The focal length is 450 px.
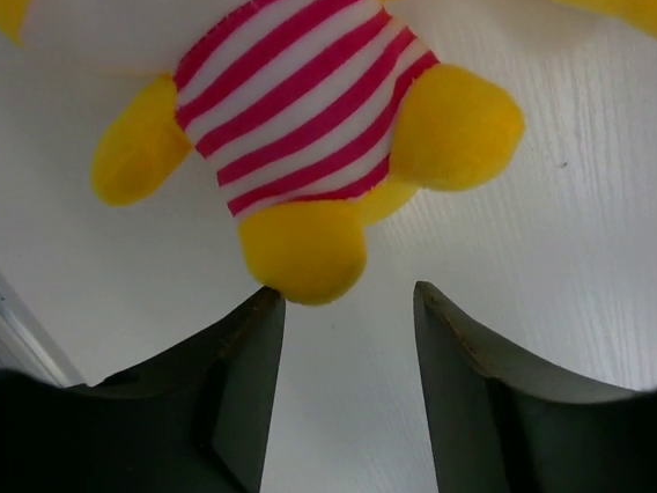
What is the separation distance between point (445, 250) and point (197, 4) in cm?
15.1

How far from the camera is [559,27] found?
17.8cm

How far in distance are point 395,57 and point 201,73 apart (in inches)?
2.16

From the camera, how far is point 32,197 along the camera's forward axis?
20.3cm

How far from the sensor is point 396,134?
0.430 ft

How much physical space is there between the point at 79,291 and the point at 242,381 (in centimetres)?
16.5

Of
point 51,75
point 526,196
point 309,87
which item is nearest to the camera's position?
point 309,87

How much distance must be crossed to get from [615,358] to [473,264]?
0.355ft

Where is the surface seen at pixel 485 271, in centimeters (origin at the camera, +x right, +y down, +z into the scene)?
(7.8, 1.2, 22.3)

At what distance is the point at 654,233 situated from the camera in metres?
0.217

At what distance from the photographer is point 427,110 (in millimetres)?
125

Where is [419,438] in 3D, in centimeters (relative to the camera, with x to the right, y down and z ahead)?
(5.4, 11.3, 26.7)

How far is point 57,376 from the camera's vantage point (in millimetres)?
261

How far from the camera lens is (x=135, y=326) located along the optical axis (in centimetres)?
23.1

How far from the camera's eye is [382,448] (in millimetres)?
269

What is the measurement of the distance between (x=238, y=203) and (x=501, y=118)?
8.3 cm

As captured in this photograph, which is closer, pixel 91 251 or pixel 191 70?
pixel 191 70

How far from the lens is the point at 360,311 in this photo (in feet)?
0.757

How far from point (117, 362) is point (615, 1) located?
0.265m

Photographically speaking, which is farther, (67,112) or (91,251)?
(91,251)

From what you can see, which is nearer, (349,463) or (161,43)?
(161,43)

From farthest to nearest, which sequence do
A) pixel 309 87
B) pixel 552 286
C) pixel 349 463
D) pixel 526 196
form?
pixel 349 463 → pixel 552 286 → pixel 526 196 → pixel 309 87

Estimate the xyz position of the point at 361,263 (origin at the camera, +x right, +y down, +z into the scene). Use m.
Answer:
(0.011, 0.005, 0.145)
